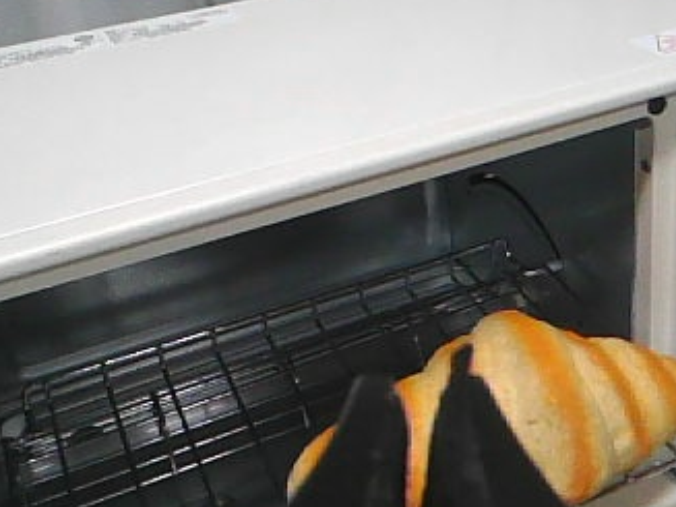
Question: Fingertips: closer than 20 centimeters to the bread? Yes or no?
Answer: No

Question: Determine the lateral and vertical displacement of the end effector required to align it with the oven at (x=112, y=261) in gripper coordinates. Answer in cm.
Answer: 8.7 to the left and 6.1 down

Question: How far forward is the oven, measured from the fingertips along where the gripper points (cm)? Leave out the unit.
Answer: 17.4

